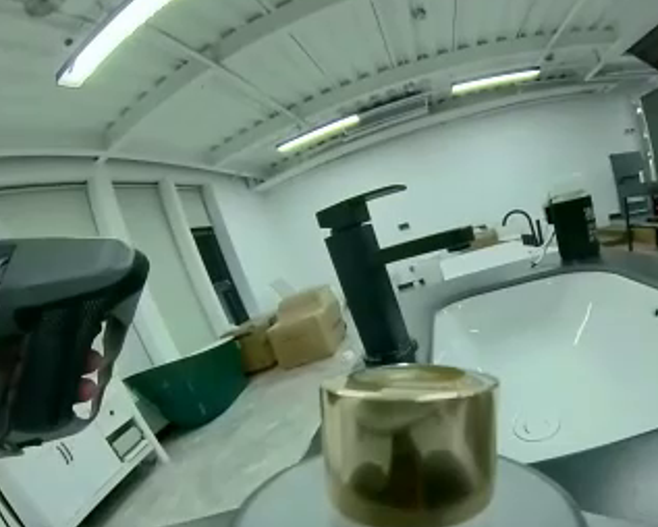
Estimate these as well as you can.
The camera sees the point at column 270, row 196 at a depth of 236 in.
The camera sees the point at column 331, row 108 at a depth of 161 in.
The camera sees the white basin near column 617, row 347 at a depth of 10 in.
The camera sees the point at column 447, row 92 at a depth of 178 in.
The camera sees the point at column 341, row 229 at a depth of 13 in.
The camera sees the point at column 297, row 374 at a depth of 122 in.
